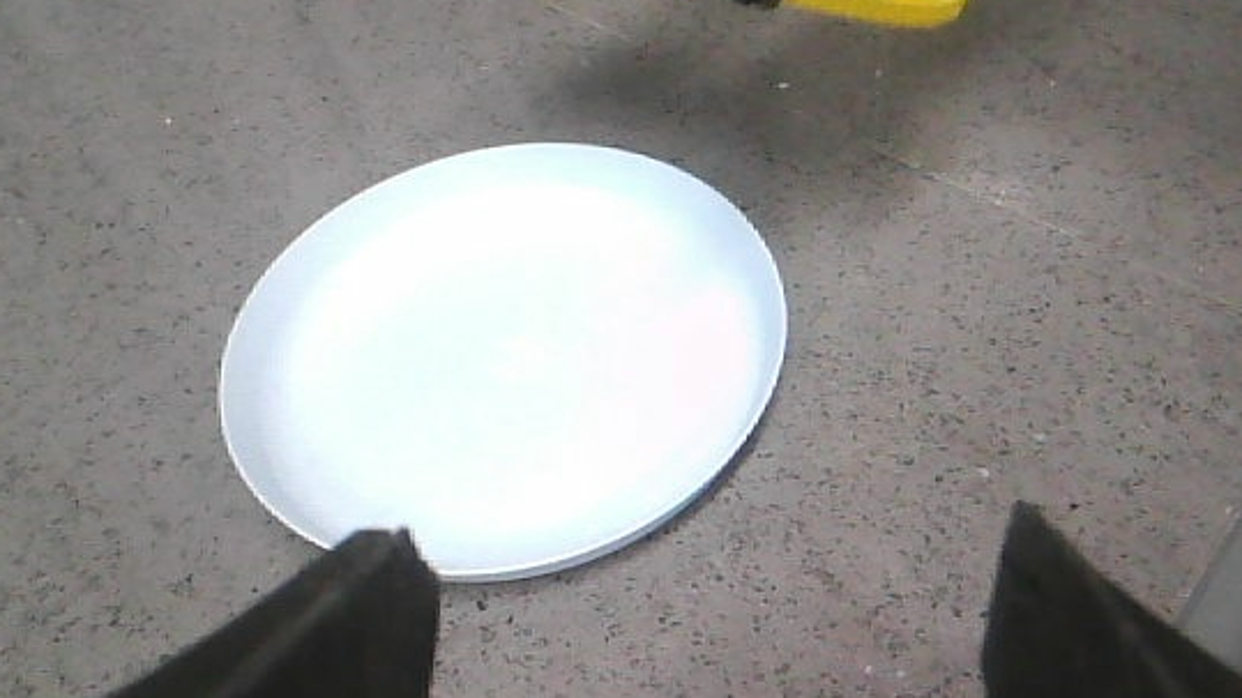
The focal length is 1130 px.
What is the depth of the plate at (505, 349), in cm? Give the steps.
Real size ~ 18.2 cm
Opposite edges: (229, 455), (778, 272)
Apparent size = sqrt((778 - 229)**2 + (455 - 272)**2) = 579 px
Distance from the camera = focal length * real size / apparent size = 1130 * 18.2 / 579 = 35.5 cm
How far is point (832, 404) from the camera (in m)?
0.366
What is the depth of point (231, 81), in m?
0.507
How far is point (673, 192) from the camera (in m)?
0.414
